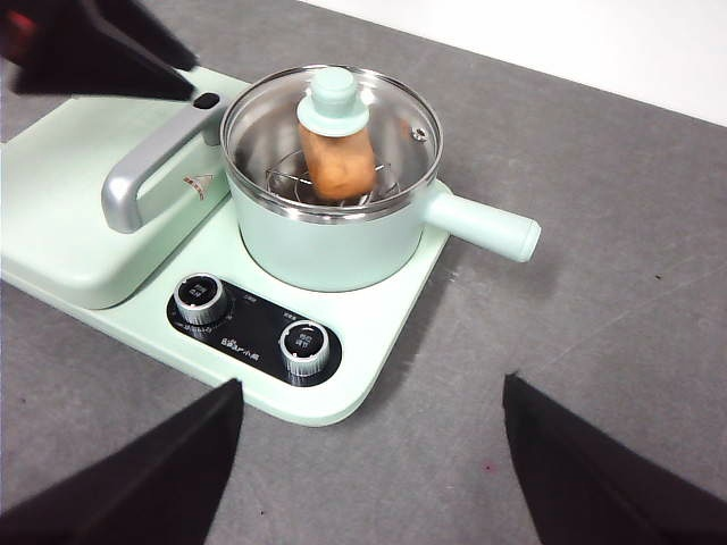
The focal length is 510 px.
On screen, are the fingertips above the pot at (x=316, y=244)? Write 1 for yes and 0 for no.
0
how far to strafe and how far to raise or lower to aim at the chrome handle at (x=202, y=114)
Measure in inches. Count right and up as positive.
-5, 2
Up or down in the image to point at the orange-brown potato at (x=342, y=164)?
up
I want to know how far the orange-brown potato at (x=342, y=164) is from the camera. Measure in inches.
14
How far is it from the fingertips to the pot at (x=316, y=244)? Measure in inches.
9
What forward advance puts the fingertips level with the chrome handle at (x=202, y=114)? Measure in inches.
12
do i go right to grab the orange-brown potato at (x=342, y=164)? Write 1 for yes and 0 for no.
0
